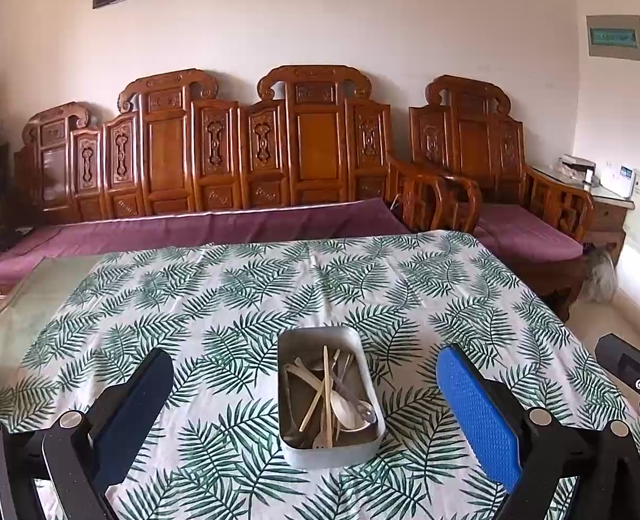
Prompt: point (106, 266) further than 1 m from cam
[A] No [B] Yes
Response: A

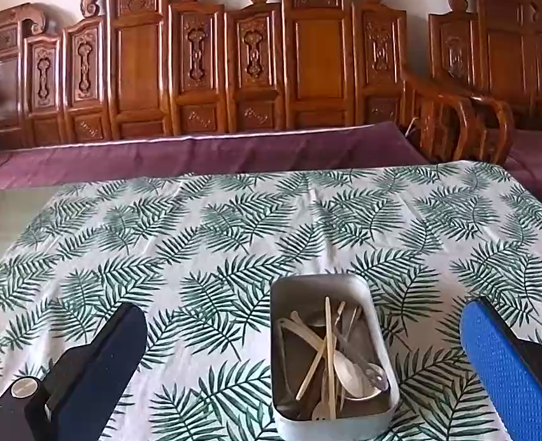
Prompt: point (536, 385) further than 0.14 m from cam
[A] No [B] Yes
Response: A

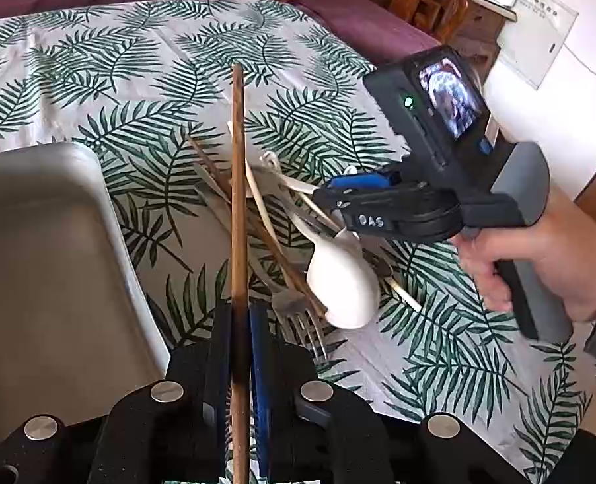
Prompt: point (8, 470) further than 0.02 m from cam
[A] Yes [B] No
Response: A

